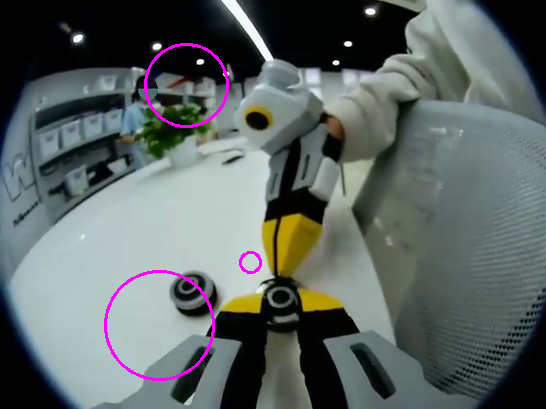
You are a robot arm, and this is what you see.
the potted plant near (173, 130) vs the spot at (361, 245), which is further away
The potted plant near (173, 130)

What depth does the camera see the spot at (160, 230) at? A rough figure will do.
25 centimeters

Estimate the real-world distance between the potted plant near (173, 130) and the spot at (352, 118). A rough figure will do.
70 centimeters

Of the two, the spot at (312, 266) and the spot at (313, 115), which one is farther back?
The spot at (312, 266)

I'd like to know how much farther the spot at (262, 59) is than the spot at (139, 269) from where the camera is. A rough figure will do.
334 centimeters

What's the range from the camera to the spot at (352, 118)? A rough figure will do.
18 centimeters

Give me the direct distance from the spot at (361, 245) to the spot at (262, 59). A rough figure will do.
513 centimeters

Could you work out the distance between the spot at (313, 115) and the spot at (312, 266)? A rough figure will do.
14 centimeters

